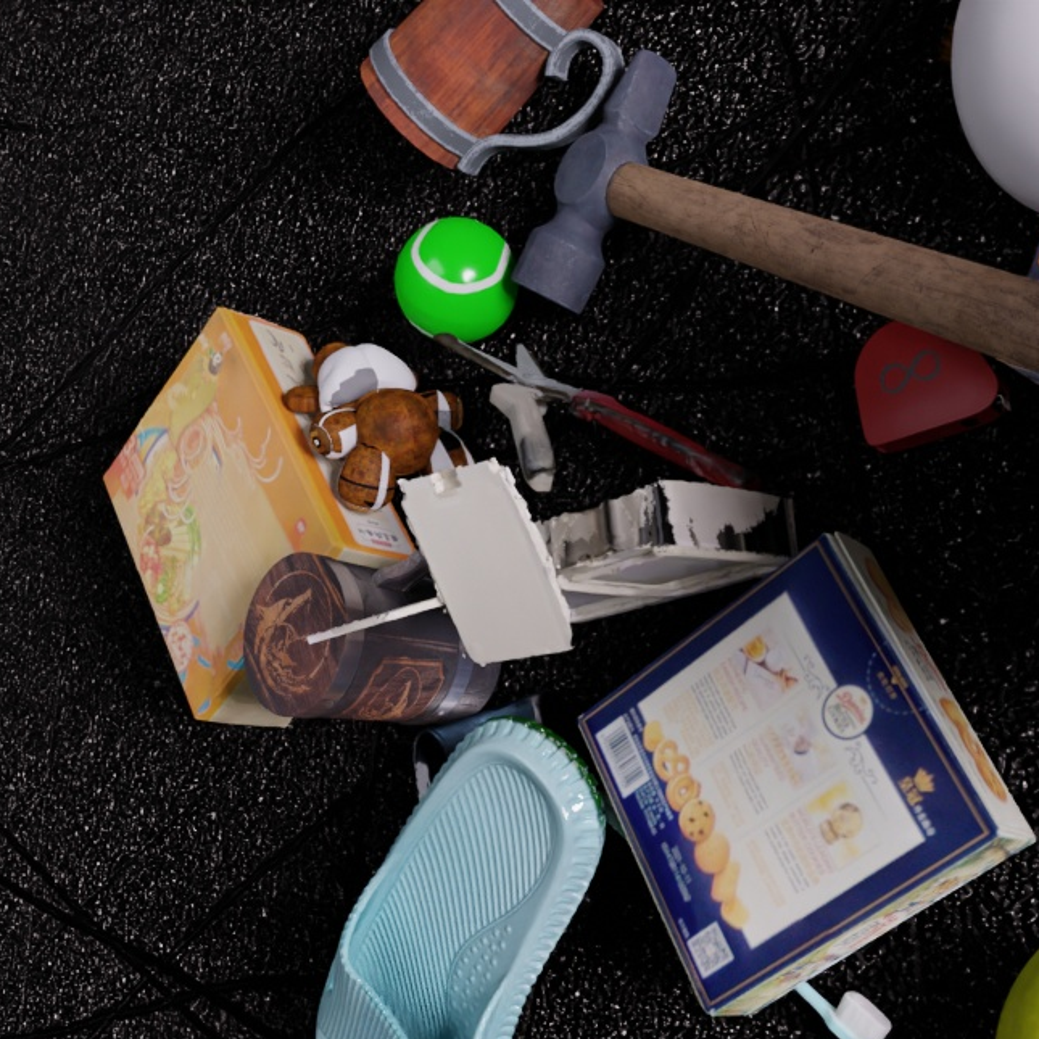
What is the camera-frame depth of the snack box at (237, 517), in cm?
85.2
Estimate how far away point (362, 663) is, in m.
0.702
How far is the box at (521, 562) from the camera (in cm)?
62.4
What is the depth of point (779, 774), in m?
0.582
